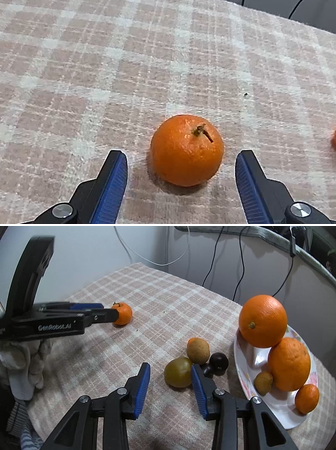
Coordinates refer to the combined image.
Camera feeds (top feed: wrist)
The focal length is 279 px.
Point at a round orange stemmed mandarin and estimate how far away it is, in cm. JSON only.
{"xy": [187, 156], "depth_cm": 12.5}
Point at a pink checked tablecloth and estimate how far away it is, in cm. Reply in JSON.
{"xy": [51, 65], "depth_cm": 17.2}
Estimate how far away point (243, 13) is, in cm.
27.6
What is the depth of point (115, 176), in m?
0.10
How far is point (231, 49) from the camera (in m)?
0.23
